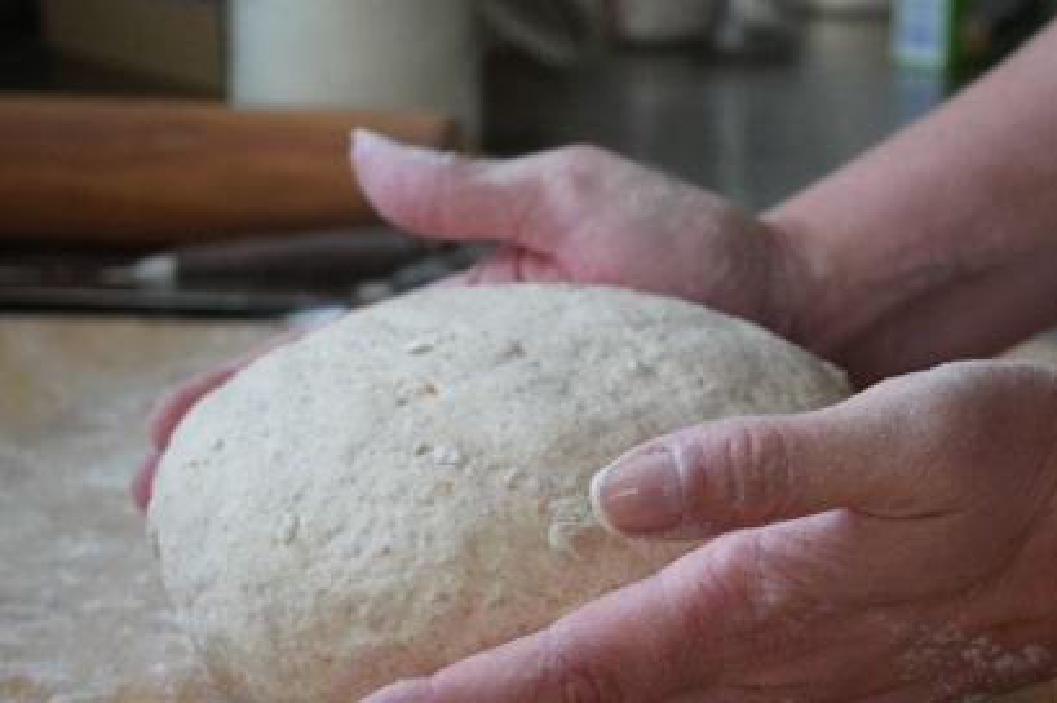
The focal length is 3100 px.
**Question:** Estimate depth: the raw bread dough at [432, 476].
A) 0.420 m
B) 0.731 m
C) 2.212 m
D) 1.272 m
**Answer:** B

